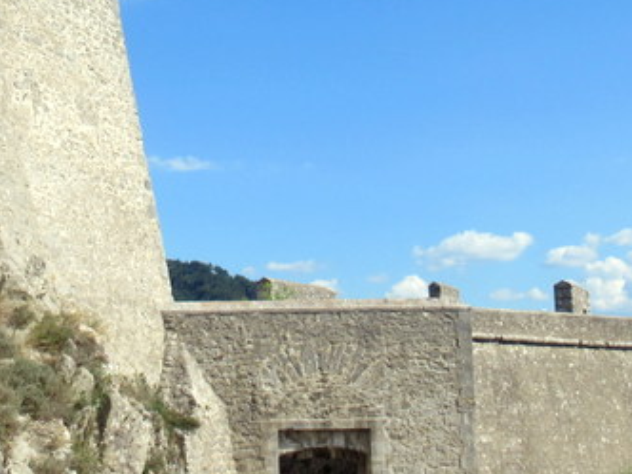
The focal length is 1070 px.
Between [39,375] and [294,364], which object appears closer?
[39,375]

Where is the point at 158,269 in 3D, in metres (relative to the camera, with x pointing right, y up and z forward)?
(-2.82, -0.58, 19.10)

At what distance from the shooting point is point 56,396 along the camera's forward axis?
11.4 meters

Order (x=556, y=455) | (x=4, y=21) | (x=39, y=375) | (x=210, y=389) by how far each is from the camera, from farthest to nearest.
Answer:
(x=556, y=455), (x=210, y=389), (x=4, y=21), (x=39, y=375)

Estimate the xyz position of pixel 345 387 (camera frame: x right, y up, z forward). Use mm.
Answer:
(517, -2723, 19756)

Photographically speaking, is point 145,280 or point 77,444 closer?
point 77,444

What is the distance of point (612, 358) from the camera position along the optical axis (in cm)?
2513

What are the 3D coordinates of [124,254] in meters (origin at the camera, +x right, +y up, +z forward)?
(-3.20, -0.29, 17.77)

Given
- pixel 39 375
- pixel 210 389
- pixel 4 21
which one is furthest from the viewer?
pixel 210 389

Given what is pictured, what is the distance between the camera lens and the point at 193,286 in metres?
62.2

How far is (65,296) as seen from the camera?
15.7 m

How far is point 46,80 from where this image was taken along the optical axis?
16716 mm

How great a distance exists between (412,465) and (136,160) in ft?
24.2

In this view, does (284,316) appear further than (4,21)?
Yes

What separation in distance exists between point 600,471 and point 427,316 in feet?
19.8

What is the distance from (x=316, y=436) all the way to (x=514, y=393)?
492cm

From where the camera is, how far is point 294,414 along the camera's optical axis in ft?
64.0

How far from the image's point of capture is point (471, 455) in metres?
19.8

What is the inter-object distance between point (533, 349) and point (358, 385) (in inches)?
206

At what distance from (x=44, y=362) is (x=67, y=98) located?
6371 mm

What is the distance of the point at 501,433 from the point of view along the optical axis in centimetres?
2177

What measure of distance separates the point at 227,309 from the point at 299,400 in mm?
2096

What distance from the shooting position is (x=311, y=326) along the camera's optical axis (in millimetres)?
19854
